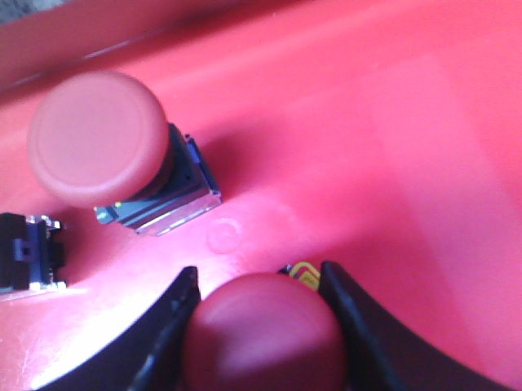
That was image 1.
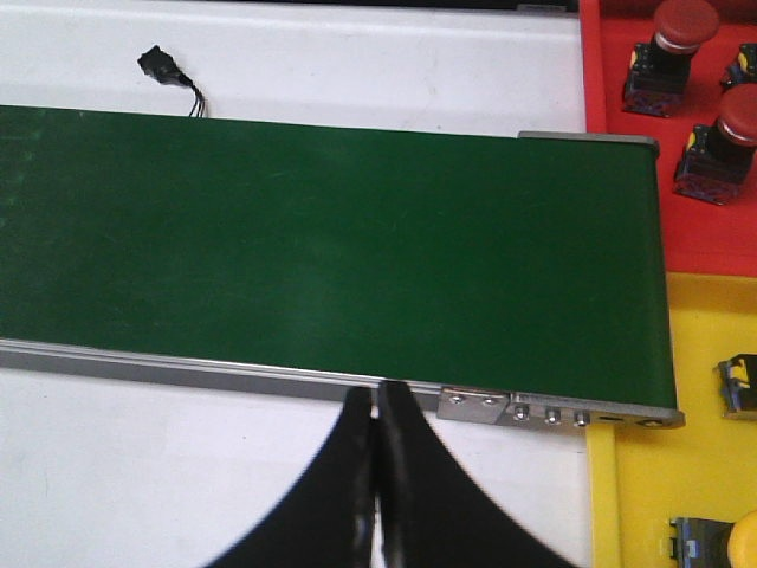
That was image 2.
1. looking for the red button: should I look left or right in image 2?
right
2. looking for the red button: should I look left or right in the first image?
left
